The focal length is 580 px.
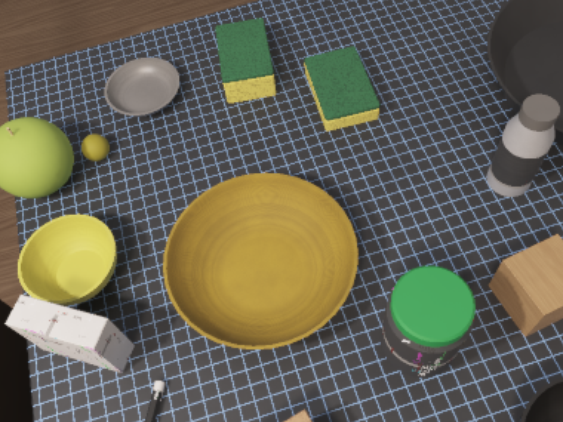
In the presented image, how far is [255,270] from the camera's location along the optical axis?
0.55 m

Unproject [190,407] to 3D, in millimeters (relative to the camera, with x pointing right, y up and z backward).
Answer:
(-78, -170, -497)

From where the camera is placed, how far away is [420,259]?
55.0 centimetres

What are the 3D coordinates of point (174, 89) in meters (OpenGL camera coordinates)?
(-0.123, 0.139, -0.671)

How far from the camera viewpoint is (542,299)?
0.46m

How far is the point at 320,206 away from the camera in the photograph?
0.56m

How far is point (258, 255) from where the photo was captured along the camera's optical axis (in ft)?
1.84

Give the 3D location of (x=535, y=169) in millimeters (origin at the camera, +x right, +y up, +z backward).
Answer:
(234, 38, -540)

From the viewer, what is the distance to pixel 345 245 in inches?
20.94

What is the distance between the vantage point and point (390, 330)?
0.45 metres

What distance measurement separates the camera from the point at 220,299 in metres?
0.54

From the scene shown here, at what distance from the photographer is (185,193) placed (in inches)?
24.04
